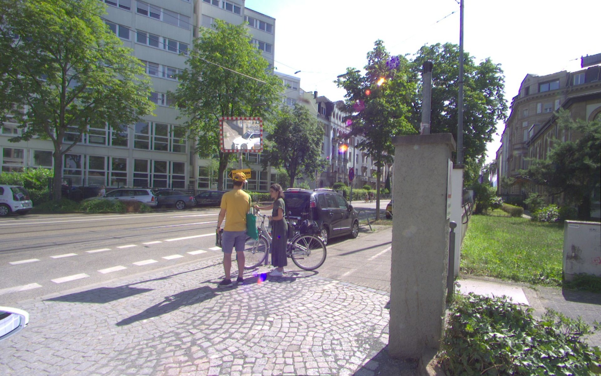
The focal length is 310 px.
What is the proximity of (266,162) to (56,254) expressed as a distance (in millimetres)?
31166

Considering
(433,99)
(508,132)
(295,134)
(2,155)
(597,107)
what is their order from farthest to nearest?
(508,132)
(295,134)
(2,155)
(597,107)
(433,99)

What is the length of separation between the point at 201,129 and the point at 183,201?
37.3ft

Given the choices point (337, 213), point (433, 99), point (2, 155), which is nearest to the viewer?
point (433, 99)

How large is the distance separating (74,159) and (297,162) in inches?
996

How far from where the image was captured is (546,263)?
602 cm

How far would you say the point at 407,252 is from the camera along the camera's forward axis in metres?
8.10

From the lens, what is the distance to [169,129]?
32.3 meters

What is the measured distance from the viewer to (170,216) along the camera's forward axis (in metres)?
16.4

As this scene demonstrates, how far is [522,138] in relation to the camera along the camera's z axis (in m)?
47.5

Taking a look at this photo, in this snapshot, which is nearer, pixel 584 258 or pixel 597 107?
pixel 584 258

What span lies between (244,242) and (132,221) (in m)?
10.7

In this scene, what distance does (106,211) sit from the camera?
1761 centimetres

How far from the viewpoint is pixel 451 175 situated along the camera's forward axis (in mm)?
2548

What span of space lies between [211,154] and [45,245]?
25.3m

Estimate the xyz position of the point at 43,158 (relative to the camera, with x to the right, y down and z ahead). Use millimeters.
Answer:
(-24729, -3284, 29521)

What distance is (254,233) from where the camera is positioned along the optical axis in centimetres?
501

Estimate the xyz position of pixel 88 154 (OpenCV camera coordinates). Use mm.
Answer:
(-19698, -3488, 28431)

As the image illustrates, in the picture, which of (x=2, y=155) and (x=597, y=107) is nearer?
(x=597, y=107)

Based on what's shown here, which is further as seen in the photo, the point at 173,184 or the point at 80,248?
the point at 173,184

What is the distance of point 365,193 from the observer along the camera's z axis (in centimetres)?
6444

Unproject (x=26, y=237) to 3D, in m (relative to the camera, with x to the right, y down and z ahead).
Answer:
(-7.81, 1.18, 8.76)

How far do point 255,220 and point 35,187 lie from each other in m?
23.7
